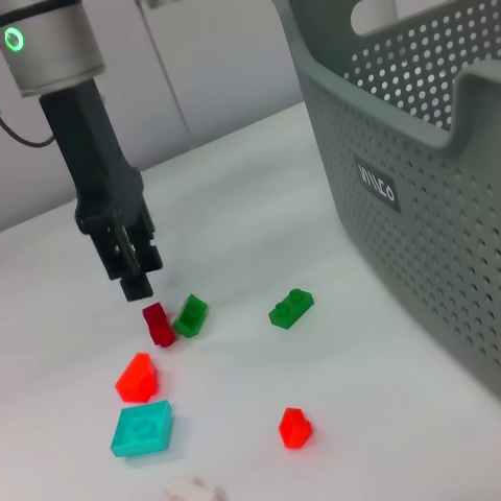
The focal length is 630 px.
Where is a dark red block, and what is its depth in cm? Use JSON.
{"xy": [158, 323], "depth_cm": 46.7}
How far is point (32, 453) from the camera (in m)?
0.418
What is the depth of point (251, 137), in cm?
75.6
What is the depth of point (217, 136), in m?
0.813
